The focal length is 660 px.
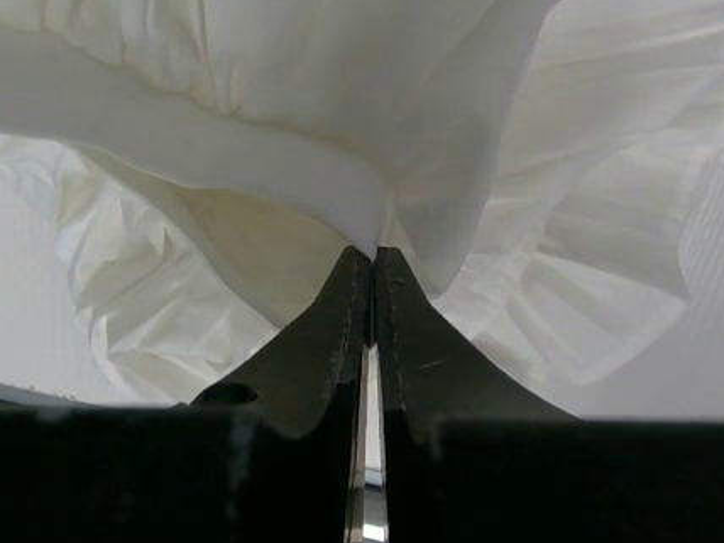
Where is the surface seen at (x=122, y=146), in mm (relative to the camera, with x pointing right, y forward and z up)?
(-78, 215, 41)

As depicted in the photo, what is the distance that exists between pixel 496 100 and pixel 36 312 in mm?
204

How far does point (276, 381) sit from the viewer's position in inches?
3.24

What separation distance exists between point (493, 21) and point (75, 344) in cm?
20.9

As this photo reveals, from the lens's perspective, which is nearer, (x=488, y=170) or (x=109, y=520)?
(x=109, y=520)

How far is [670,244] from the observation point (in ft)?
0.807

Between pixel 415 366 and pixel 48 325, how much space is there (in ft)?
0.776

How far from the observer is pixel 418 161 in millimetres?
222

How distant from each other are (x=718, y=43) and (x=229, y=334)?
0.640 feet

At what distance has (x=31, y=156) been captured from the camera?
23.4cm

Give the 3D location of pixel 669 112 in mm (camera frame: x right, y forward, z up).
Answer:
(107, 226, 55)

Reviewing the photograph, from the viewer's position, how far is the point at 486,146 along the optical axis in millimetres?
219

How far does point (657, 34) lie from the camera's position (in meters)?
0.218

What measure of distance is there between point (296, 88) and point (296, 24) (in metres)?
0.021

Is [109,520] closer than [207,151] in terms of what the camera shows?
Yes

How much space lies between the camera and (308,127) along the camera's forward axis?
0.228 m

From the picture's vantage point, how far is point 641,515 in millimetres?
34

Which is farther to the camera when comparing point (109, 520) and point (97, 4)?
point (97, 4)

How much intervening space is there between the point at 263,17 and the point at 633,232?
153mm

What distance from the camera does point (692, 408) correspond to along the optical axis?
276 millimetres

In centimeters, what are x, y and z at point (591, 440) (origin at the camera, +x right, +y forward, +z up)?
(1.3, 3.6, -0.9)
